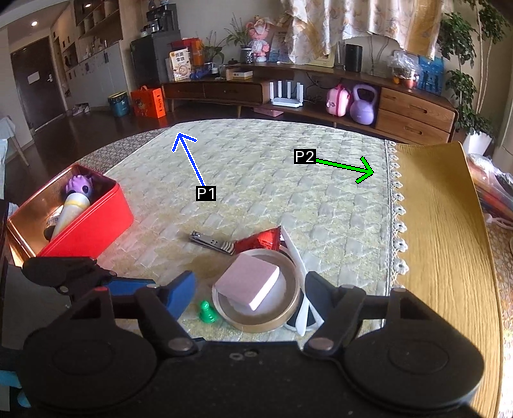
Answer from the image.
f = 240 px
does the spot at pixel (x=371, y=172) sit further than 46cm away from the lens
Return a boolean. false
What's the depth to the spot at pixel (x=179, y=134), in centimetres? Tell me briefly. About 51.6cm.
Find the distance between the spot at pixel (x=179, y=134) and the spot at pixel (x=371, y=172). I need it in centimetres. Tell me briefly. Close to 41.8cm.
